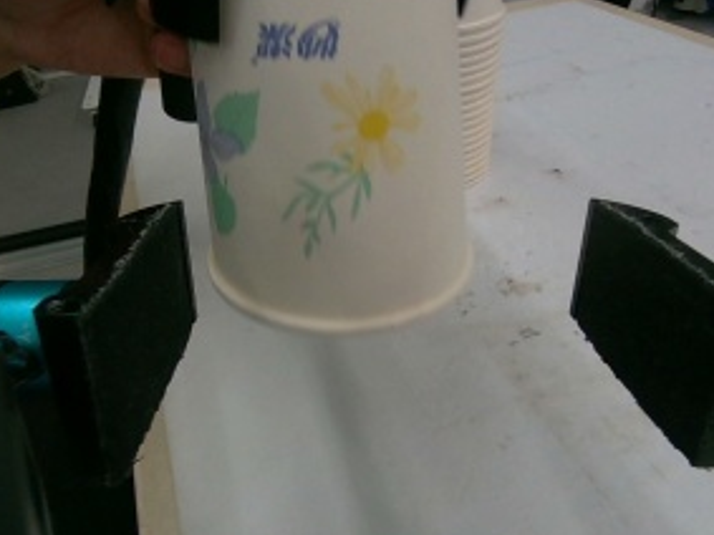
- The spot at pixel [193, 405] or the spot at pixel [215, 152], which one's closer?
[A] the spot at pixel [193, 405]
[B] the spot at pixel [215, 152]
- [B] the spot at pixel [215, 152]
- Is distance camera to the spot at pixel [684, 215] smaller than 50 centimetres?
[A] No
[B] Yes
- [B] Yes
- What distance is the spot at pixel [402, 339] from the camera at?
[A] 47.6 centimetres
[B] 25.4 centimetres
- [B] 25.4 centimetres
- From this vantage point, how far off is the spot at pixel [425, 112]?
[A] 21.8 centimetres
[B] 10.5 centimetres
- [B] 10.5 centimetres
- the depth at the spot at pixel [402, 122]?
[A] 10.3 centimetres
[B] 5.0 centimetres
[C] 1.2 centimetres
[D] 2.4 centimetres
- [A] 10.3 centimetres
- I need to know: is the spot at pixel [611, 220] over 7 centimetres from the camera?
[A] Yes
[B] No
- [A] Yes
